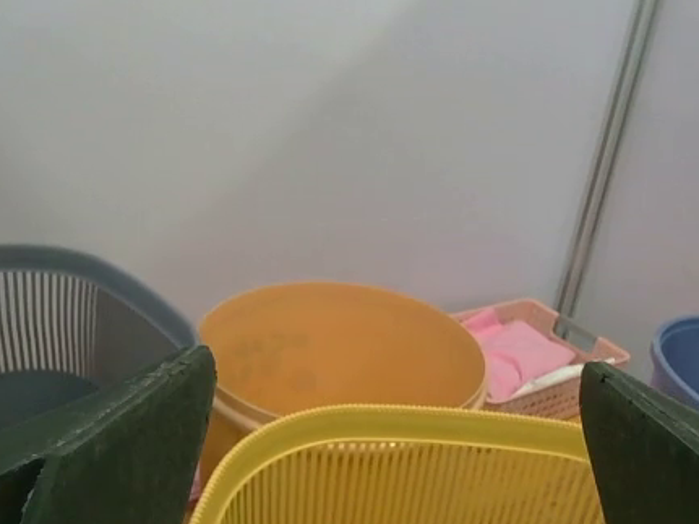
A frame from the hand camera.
<question>distance camera the spot at pixel (x=532, y=464)</question>
<answer>34.1 centimetres</answer>
<question>Is the spot at pixel (x=573, y=54) in front of the spot at pixel (x=237, y=506), as seen from the camera?</question>
<answer>no</answer>
<question>I need to know which is nearer the camera, the spot at pixel (x=529, y=468) or the spot at pixel (x=433, y=351).</question>
<answer>the spot at pixel (x=529, y=468)</answer>
<question>Do you think the spot at pixel (x=336, y=331) or the spot at pixel (x=198, y=210) is closer to the camera?</question>
<answer>the spot at pixel (x=336, y=331)</answer>
